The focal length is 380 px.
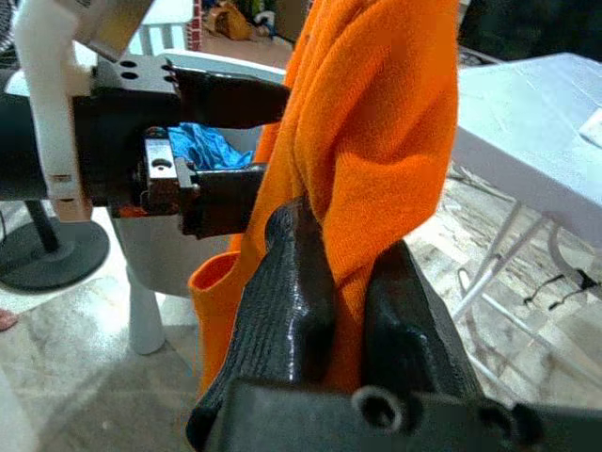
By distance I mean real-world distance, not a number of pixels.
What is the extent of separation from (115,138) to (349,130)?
0.10 meters

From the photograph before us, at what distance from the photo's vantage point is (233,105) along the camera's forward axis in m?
0.18

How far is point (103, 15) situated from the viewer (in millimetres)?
114

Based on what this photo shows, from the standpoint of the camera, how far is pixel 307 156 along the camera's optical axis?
0.249 feet

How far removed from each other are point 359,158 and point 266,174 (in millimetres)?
55

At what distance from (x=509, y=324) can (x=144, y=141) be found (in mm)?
1295

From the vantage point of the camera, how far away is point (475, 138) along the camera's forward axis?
17.36 inches

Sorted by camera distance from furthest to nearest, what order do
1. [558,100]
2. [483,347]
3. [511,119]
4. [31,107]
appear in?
1. [483,347]
2. [558,100]
3. [511,119]
4. [31,107]

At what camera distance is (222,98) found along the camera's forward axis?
17.5 centimetres

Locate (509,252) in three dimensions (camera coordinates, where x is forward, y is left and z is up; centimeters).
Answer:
(84.6, -46.7, -6.8)

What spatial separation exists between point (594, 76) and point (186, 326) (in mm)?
1104

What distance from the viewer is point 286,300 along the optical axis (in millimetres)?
58

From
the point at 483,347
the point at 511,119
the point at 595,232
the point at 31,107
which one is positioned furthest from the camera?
the point at 483,347

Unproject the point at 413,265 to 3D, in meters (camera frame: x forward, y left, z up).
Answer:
(0.068, -0.020, -0.008)

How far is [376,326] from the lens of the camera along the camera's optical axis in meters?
0.06

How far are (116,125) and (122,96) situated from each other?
11 millimetres

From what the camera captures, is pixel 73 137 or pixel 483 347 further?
pixel 483 347

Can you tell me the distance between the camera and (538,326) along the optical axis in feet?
3.90

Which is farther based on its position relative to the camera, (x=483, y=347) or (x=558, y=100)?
(x=483, y=347)

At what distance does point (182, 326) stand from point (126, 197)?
3.050ft

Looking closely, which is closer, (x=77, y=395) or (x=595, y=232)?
(x=595, y=232)

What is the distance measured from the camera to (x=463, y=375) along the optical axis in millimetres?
63

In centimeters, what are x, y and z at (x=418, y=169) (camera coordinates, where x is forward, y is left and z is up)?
(6.6, -2.1, 0.9)
